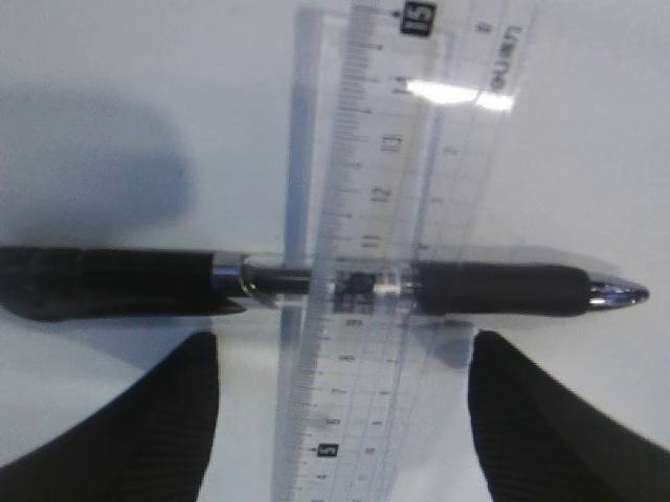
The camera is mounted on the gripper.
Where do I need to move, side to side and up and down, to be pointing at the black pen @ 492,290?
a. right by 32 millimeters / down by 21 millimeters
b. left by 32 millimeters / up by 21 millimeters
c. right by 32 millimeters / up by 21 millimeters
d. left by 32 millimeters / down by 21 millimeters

c

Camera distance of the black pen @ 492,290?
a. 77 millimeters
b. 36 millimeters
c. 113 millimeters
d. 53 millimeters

c

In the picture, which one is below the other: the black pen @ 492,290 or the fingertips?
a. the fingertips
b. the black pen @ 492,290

a

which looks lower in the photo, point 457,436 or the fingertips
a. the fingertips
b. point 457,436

b

